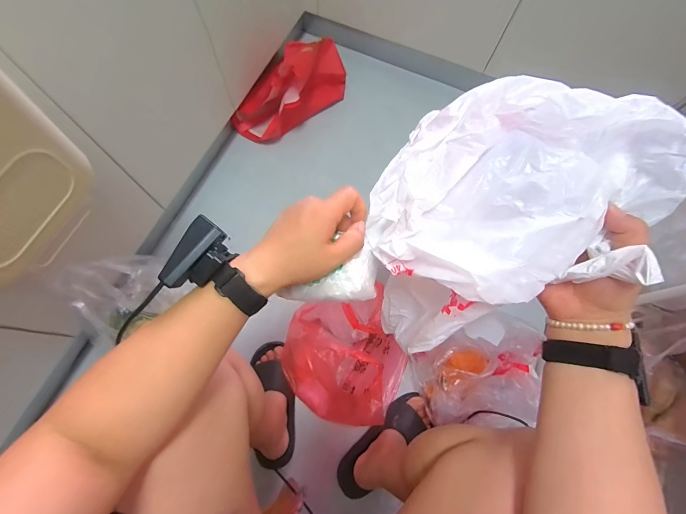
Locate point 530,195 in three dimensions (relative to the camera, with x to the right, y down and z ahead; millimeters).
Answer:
(157, -51, 278)

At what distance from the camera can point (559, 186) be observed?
0.268 metres

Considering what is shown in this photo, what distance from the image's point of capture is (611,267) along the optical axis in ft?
0.902

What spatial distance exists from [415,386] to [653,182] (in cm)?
65.9

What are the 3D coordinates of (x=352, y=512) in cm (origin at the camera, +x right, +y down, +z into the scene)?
(2.1, 59.7, 75.2)

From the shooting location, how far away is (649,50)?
881mm

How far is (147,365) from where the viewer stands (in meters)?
0.273

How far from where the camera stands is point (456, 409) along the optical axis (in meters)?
0.729

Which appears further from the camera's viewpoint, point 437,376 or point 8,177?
point 437,376

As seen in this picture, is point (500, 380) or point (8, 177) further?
point (500, 380)

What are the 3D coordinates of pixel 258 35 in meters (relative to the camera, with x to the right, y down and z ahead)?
(-0.238, -0.621, 0.921)

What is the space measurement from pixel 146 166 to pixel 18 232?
48.6 cm

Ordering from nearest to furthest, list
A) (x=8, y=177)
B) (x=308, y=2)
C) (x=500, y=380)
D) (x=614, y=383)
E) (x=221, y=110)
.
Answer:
1. (x=614, y=383)
2. (x=8, y=177)
3. (x=500, y=380)
4. (x=221, y=110)
5. (x=308, y=2)

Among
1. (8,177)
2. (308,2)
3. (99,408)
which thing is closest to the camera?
(99,408)

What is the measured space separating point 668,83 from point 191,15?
1.174 metres

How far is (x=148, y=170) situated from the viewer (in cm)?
80.2

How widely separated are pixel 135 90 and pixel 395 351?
0.800m

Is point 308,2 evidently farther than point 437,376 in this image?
Yes

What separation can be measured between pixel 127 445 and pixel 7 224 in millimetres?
280

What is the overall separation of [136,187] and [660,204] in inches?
33.73

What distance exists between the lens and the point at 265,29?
0.939 metres

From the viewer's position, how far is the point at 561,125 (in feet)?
0.915

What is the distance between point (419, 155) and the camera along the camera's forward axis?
306mm
